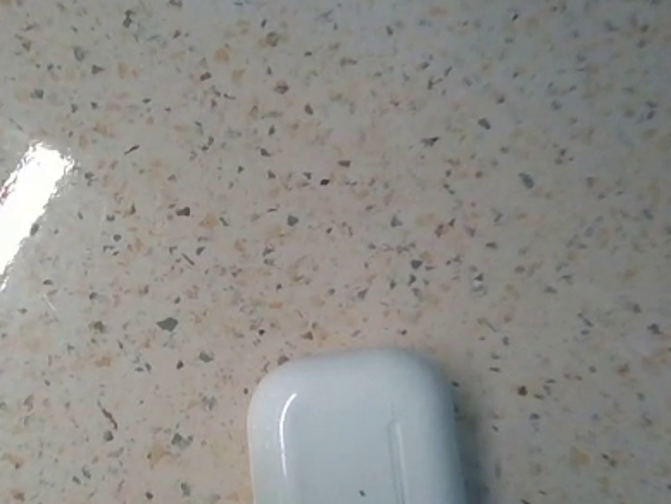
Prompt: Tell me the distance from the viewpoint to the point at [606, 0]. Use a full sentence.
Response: The point at [606, 0] appears at a camera distance of 19.3 cm.

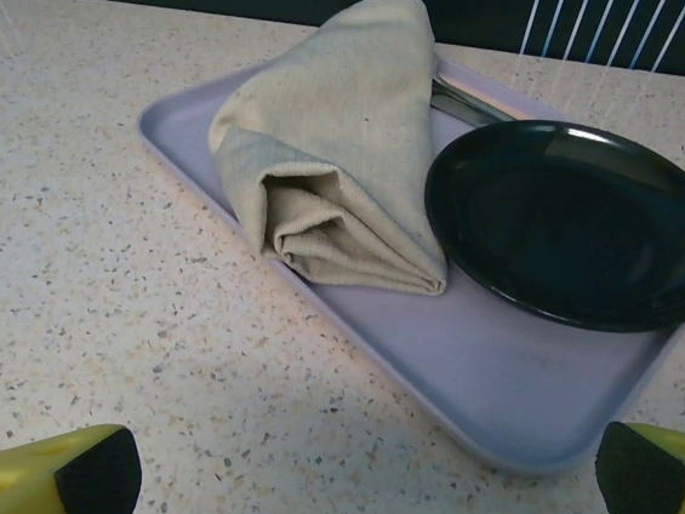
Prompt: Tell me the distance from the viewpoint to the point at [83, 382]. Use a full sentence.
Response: The point at [83, 382] appears at a camera distance of 19.1 cm.

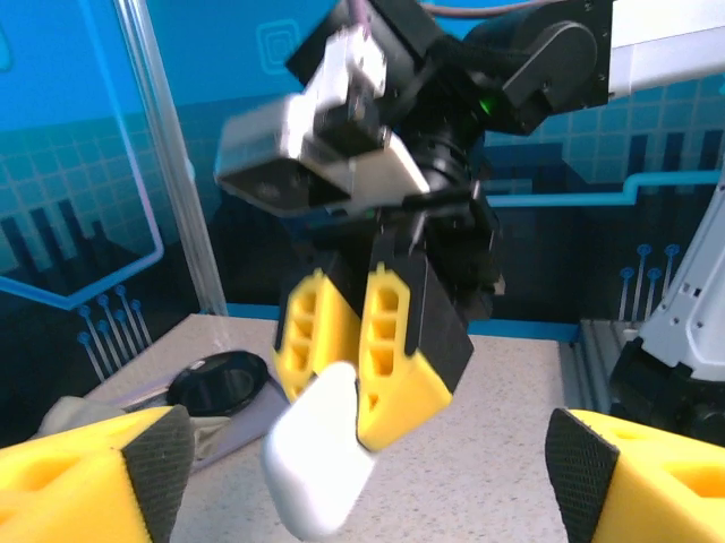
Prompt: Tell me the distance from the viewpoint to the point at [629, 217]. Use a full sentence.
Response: The point at [629, 217] appears at a camera distance of 64.8 cm.

